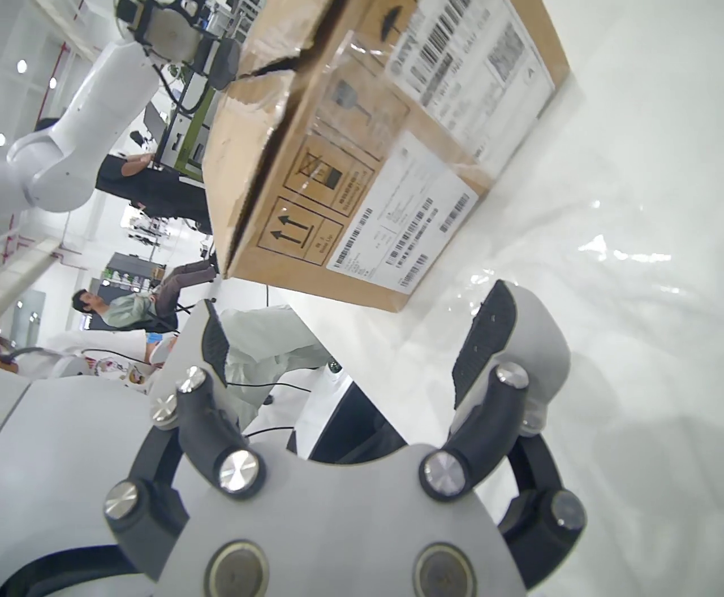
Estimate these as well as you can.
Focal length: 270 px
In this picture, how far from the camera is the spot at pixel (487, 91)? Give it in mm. 165
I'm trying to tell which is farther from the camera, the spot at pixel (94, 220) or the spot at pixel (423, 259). spot at pixel (94, 220)
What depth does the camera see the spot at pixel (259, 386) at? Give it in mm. 795
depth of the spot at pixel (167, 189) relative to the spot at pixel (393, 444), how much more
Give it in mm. 1116
